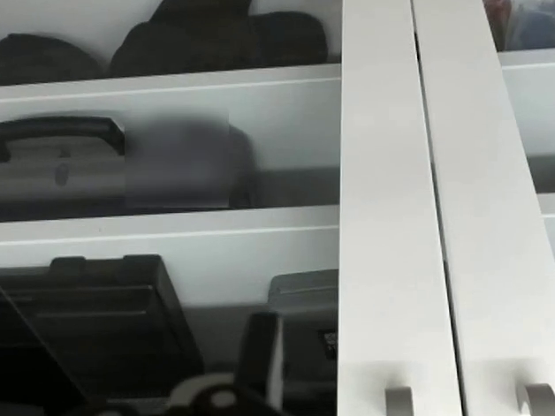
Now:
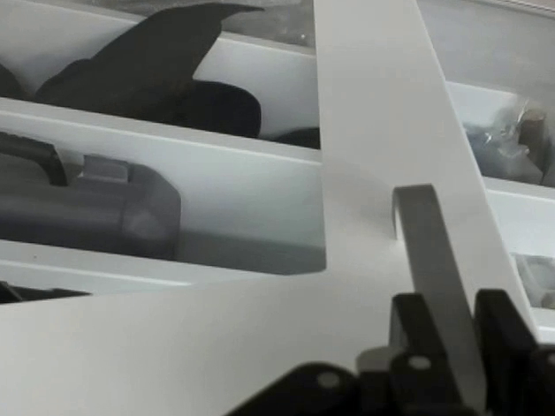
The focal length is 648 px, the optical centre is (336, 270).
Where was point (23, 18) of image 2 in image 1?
out of view
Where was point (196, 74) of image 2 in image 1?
[252, 9]
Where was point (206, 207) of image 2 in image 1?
[275, 145]
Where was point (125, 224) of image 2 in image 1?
[188, 181]
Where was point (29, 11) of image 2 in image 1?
out of view
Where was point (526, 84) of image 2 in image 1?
out of view
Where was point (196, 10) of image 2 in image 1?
out of view
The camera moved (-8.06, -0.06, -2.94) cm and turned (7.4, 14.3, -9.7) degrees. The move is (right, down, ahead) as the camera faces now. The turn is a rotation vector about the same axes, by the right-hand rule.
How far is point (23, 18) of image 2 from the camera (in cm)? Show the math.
Match in image 1: out of view, so can't triangulate
Depth by eye ≈ 81.9 cm
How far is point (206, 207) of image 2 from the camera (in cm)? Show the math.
Match in image 1: (275, 145)
Lens distortion: small
With the camera's turn undone = (275, 145) rotated by (-7.4, -14.3, 9.7) degrees = (124, 203)
Shift in x = 124 − 206 = -82 px
Pixels from centre = 124 − 336 = -212 px
Depth = (focal length × move right − pixels from centre × move ahead) / shift = (648 × (-8.06) − (-212) × (-2.94)) / (-82) = (-5222.88 − 623.28) / (-82) = -5846.16 / (-82) = 71.3 cm
